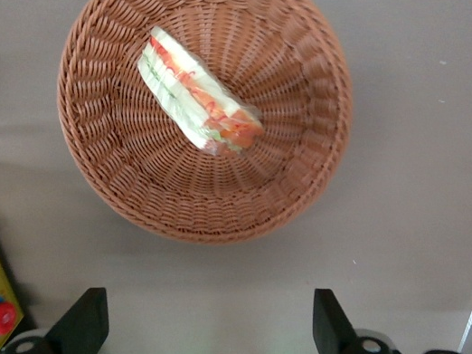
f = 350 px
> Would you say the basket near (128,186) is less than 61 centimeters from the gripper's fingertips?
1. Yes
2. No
1
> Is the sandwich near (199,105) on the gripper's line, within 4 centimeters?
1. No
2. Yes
1
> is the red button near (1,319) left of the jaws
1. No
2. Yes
2
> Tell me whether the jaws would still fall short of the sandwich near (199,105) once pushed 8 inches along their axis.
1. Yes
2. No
2
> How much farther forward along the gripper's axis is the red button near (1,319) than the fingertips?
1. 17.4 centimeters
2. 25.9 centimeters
2
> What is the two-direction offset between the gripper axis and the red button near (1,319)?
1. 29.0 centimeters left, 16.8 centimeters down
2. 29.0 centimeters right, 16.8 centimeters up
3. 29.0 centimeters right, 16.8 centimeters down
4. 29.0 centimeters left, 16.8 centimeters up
1
